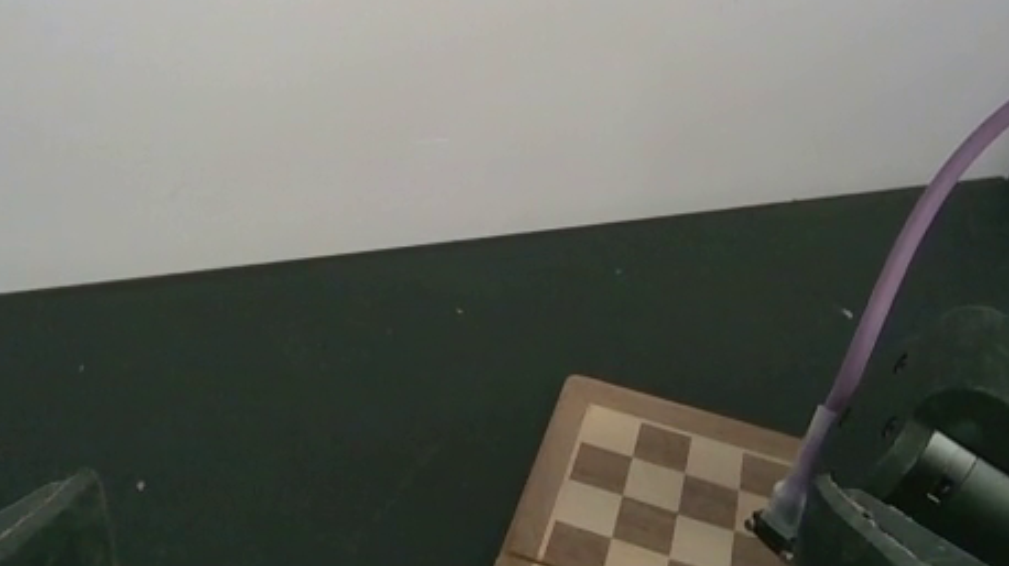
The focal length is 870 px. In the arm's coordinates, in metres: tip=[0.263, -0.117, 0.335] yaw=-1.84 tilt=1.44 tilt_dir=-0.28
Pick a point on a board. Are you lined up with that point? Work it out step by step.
Board: at (681, 523)
Where the gripper would land if it went straight down: below the image
Gap right in the image ≈ 0.136 m
Gap up in the image ≈ 0.239 m
Image right, in the arm's axes = (cos(yaw), sin(yaw)) = (cos(-1.84), sin(-1.84)) = (-0.266, -0.964)
Image up, in the arm's axes = (-sin(yaw), cos(yaw)) = (0.964, -0.266)
Move = gap right * image right + gap up * image up = 0.136 * (-0.266, -0.964) + 0.239 * (0.964, -0.266) = (0.194, -0.195) m
Goal = tip + move = (0.263, -0.117) + (0.194, -0.195) = (0.457, -0.312) m
Length of the move = sqrt(0.194^2 + (-0.195)^2) = 0.275 m
Lined up (within 0.02 m)? 0.275 >= 0.02, so no
